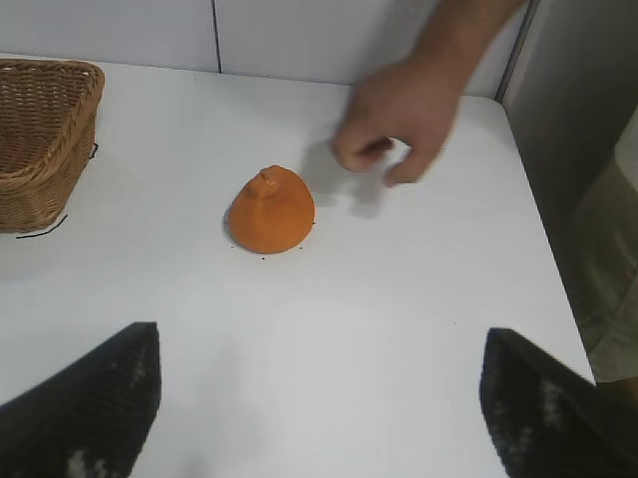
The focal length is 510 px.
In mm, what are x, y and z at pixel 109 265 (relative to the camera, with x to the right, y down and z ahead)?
(-191, 34, 460)

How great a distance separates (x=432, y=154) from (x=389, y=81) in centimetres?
7.0

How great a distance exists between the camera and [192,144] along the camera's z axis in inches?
23.54

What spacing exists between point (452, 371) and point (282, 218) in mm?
190

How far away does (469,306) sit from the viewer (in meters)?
0.44

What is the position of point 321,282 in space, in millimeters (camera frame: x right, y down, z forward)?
(-1, 48, 452)

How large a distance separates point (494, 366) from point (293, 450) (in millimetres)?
267

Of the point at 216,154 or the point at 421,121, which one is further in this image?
the point at 216,154

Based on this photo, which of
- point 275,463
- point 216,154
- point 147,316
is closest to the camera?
point 275,463

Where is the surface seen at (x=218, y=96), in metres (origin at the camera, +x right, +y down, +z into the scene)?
(-0.137, -0.175, 0.678)

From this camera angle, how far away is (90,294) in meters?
0.44

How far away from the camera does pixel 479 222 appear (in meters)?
0.51

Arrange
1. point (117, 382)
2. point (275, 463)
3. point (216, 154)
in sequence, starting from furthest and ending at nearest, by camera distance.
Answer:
point (216, 154), point (275, 463), point (117, 382)

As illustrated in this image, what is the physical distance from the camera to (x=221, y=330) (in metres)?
0.41

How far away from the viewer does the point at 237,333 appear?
0.41m

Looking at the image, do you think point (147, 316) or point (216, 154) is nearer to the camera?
point (147, 316)

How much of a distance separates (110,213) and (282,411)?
273mm

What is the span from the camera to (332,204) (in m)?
0.53

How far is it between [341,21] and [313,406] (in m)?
0.49

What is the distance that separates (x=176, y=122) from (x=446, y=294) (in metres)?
0.39

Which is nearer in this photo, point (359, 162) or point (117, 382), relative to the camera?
point (117, 382)

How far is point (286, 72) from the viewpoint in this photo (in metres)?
0.71

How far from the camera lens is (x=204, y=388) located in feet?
1.23
